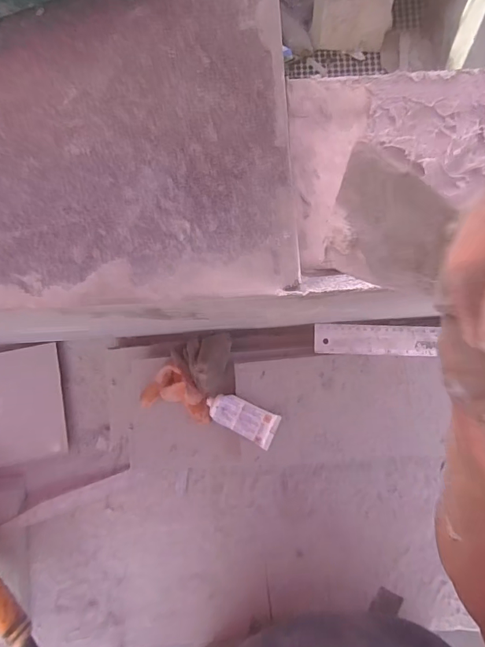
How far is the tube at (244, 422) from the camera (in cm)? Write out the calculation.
Edge pixels: (207, 401), (276, 433)
True span ~ 9.9 cm
Span in the image = sqrt((276 - 207)**2 + (433 - 401)**2) = 76 px
Focal length ~ 400 px
Distance from the camera = focal length * true span / span in the image = 400 * 9.9 / 76 = 52.1 cm
